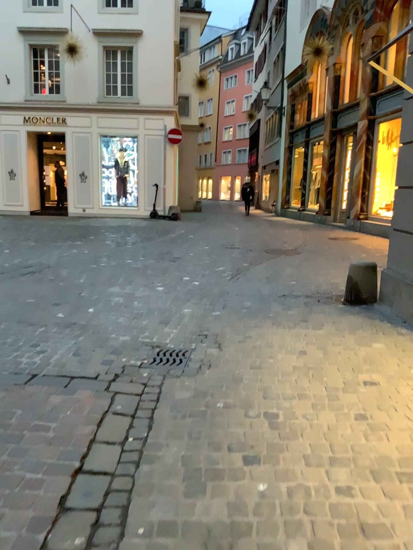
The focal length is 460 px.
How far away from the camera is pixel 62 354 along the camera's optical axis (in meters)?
3.25

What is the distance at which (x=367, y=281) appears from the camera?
182 inches

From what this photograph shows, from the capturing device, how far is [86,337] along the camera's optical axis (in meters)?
3.61

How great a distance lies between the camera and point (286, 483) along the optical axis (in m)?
1.91

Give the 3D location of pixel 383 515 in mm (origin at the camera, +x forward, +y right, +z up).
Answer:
(1719, 664, -925)

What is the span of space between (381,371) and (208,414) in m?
1.21

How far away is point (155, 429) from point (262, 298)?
2.63 metres

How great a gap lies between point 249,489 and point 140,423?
29.3 inches

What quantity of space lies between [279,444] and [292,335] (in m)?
1.57

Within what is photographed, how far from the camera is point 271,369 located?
3.04 meters

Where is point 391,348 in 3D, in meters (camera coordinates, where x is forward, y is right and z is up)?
(3.35, 1.36, -0.58)

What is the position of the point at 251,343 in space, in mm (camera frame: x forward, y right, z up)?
(3523, 353, -575)

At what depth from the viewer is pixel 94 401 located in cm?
261

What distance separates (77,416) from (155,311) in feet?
6.45

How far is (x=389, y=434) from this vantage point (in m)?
2.26

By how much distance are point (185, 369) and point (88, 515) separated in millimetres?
1403

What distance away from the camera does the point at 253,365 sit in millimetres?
3117

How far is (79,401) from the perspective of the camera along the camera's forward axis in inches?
102
